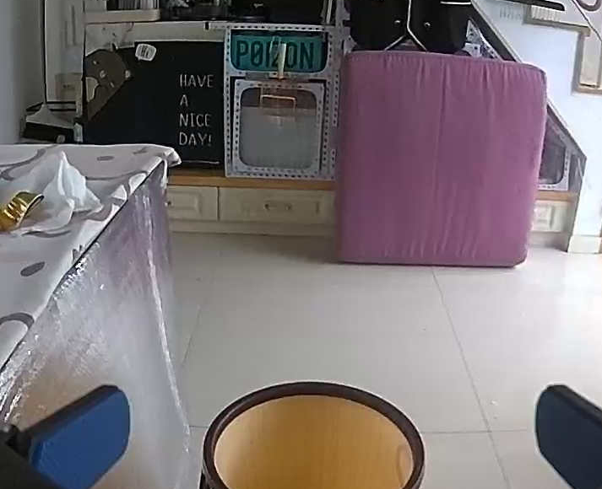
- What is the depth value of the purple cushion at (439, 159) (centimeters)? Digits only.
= 213.7
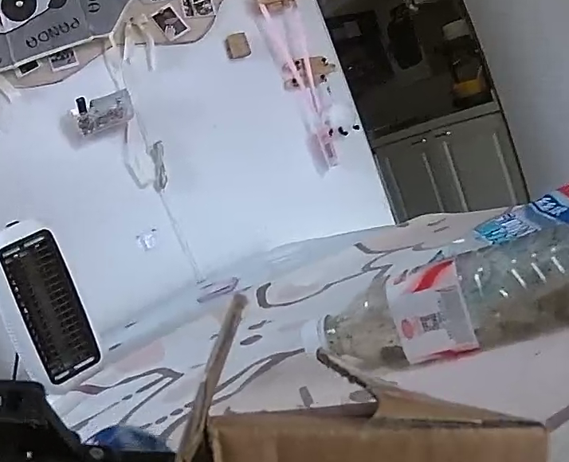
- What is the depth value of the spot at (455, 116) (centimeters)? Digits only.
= 270.6
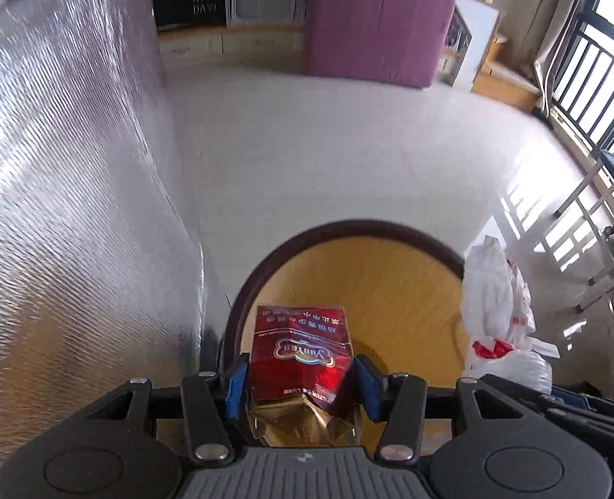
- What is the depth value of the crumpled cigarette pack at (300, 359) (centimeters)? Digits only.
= 12.7
